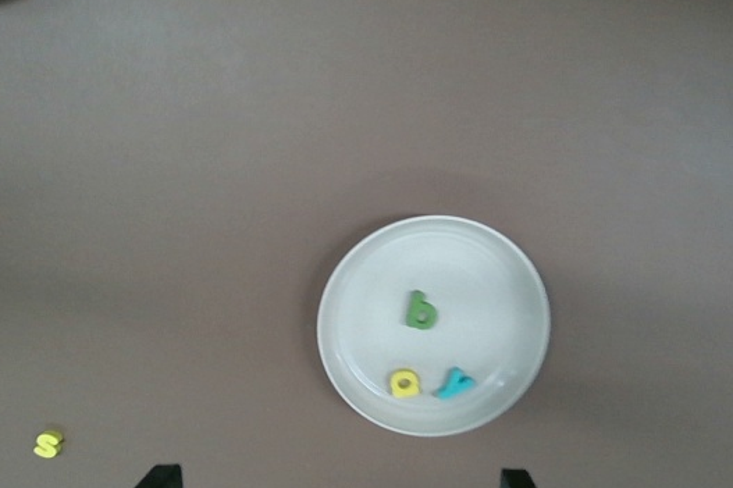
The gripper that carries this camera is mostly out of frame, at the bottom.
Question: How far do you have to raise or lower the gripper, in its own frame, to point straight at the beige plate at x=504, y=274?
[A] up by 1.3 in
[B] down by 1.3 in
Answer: A

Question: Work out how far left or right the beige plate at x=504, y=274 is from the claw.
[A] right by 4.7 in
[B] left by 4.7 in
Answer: A

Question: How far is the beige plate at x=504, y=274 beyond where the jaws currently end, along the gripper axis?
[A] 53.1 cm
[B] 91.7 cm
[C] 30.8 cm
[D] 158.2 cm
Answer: C

